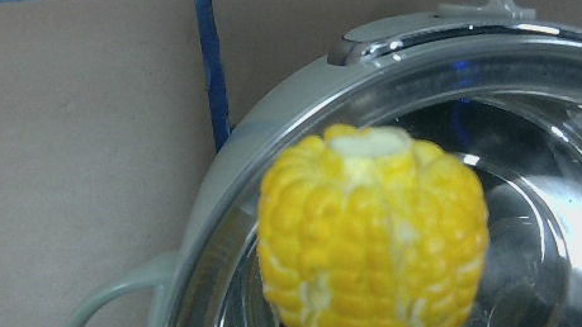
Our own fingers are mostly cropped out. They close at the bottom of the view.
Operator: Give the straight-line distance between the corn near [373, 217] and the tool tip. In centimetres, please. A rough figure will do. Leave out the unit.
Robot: 5
